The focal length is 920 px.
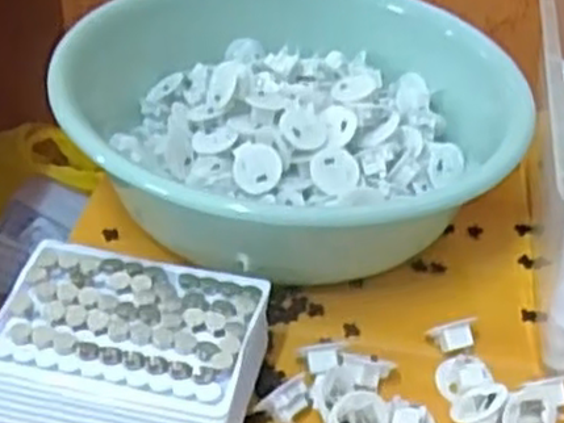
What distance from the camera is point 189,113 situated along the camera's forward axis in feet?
2.00

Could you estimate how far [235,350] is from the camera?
444 mm

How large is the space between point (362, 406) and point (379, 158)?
0.593ft

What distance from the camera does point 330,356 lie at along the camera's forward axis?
49.3 cm

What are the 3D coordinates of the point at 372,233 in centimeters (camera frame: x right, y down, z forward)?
(5.4, 1.3, 54.1)

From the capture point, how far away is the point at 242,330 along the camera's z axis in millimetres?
457

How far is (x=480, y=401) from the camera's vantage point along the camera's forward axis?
1.589ft

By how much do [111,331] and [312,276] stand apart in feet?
0.46

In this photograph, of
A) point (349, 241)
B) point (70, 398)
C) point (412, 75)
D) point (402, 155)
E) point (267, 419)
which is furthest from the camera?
point (412, 75)

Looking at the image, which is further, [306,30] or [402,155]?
[306,30]

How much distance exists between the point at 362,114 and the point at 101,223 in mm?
180

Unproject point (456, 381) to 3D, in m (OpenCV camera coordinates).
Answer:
(0.095, 0.093, 0.499)

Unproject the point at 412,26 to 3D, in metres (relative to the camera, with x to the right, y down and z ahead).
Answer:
(0.087, -0.124, 0.616)

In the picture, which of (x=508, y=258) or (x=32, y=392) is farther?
(x=508, y=258)

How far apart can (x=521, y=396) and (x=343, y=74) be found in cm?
26.3

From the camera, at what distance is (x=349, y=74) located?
63.9 centimetres

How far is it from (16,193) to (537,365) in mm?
645

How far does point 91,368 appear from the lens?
1.431 ft

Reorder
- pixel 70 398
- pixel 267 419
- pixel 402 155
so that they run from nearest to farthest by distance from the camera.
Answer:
pixel 70 398 < pixel 267 419 < pixel 402 155

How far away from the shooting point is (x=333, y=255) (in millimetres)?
537

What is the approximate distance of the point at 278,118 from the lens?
0.59 metres

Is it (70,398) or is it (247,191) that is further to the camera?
(247,191)

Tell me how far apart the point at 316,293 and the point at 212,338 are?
113mm
